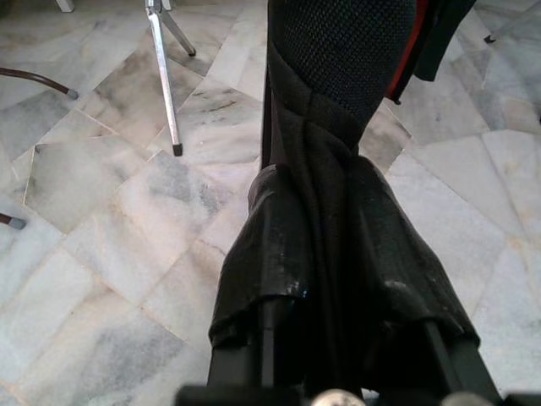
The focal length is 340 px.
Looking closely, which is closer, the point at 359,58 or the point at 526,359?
the point at 359,58

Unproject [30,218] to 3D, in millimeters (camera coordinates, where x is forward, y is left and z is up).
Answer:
(890, 621, -45)

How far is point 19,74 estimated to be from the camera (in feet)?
3.375

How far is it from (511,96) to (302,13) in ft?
4.317

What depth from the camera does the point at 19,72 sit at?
1028mm

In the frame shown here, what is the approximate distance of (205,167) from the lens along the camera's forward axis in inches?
37.99

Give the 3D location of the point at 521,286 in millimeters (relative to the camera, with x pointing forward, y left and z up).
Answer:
(792, -586, -197)

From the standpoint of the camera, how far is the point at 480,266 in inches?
32.14

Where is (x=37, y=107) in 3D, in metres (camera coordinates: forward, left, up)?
(1.103, 0.747, 0.301)

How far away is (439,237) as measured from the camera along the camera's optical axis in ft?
2.794

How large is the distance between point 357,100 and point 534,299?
0.943 m

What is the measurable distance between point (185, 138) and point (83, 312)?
0.531 m

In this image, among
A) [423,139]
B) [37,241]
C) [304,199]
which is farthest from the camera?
[423,139]

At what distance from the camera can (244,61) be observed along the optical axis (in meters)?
1.206

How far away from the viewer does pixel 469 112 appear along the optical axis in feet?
3.485

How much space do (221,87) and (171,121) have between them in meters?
0.265

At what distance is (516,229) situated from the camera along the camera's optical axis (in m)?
0.861

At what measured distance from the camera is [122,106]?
43.14 inches

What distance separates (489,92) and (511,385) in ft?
2.834

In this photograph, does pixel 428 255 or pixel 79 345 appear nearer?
pixel 428 255

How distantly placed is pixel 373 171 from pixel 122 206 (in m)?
0.927

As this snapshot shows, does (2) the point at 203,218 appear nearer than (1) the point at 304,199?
No

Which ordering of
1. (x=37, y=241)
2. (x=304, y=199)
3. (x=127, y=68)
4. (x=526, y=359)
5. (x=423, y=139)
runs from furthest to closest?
(x=127, y=68) → (x=423, y=139) → (x=37, y=241) → (x=526, y=359) → (x=304, y=199)
